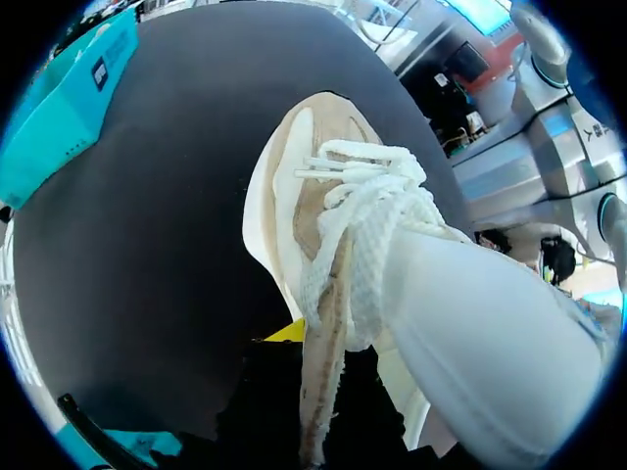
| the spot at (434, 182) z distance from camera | 331 mm |
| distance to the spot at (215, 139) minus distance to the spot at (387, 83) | -146 mm |
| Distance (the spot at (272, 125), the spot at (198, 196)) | 134 mm |
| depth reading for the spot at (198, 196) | 199 mm |
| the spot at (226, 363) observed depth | 178 mm |
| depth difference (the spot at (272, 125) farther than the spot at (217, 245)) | 45 mm |
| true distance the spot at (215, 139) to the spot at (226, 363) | 260 mm |
